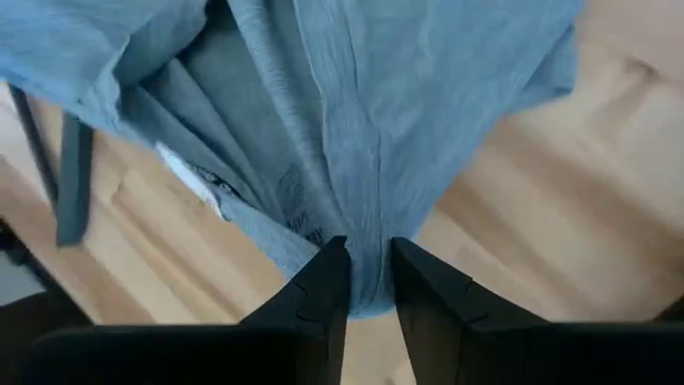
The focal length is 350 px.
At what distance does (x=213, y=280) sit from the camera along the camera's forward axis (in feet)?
0.881

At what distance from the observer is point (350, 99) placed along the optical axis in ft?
0.628

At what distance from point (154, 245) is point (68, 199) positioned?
0.089 meters

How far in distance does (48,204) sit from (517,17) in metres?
0.395

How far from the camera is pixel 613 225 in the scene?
0.627ft

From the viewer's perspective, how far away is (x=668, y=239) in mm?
185

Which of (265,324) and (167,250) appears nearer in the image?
(265,324)

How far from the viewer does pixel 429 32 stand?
7.64 inches

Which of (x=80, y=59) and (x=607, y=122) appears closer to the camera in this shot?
(x=607, y=122)

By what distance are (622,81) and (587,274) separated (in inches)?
4.24

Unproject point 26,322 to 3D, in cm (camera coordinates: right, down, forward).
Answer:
(-30.4, 12.7, 33.3)

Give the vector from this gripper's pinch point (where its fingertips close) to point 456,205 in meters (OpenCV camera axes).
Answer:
(0.063, -0.010, 0.104)

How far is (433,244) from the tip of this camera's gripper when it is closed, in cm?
12.3

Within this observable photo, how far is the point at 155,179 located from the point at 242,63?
119 mm

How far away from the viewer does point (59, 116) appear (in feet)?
0.973

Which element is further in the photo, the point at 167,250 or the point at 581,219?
the point at 167,250

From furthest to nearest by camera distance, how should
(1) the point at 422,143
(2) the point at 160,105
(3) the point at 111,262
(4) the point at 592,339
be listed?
(3) the point at 111,262 → (2) the point at 160,105 → (1) the point at 422,143 → (4) the point at 592,339

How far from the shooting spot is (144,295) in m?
0.289

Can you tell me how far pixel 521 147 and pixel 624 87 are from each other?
59 mm

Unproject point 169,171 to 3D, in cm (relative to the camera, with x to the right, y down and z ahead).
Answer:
(-13.3, -1.6, 27.0)

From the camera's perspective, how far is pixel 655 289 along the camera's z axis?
18.8 centimetres

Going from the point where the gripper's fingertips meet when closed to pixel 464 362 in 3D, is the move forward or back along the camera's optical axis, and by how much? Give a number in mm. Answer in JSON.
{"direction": "back", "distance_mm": 49}

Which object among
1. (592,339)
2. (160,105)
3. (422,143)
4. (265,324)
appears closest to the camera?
(592,339)

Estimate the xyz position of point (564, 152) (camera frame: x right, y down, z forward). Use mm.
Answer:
(129, -23, 194)

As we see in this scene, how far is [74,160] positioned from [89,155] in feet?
0.040

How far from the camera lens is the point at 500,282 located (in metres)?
0.211

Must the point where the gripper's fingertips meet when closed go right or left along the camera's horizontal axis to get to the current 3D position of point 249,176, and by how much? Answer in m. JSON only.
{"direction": "left", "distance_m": 0.066}
